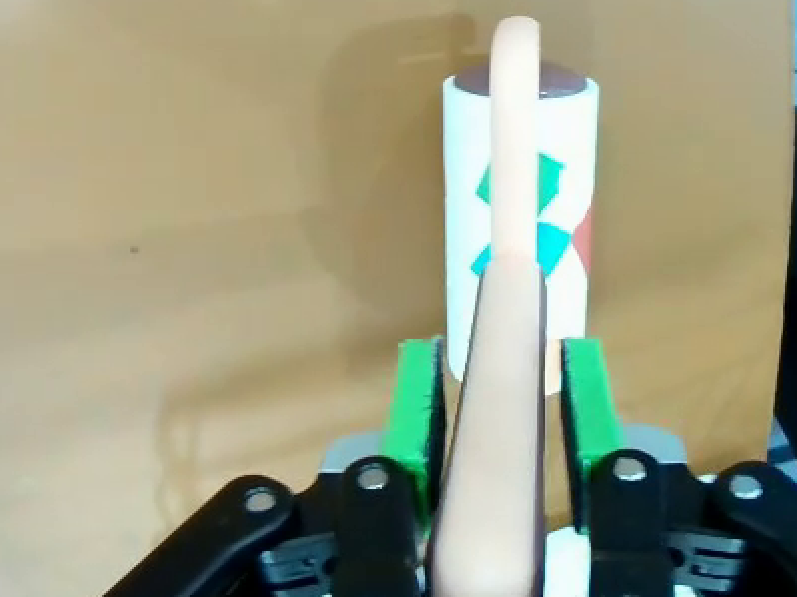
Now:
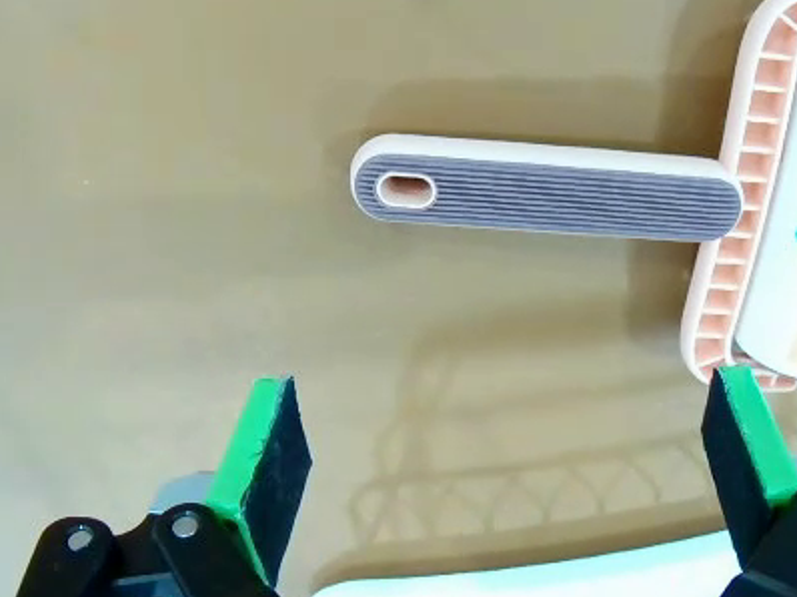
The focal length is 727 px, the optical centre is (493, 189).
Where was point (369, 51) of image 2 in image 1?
[54, 153]
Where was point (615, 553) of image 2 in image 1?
hidden
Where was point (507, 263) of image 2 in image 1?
[217, 323]
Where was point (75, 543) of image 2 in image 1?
on the gripper
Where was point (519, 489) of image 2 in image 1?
hidden
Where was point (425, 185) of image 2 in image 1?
moved
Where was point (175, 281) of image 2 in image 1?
out of view
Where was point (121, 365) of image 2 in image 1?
out of view
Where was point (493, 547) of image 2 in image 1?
hidden
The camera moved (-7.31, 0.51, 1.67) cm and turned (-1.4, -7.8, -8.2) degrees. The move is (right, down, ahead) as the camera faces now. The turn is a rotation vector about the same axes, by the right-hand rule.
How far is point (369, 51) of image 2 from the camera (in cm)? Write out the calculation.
Match in image 1: (54, 153)
Lens distortion: too large to triangulate
Depth by eye ≈ 20.3 cm
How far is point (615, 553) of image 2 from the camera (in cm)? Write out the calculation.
Match in image 1: hidden, so can't triangulate
Depth by eye ≈ 30.0 cm
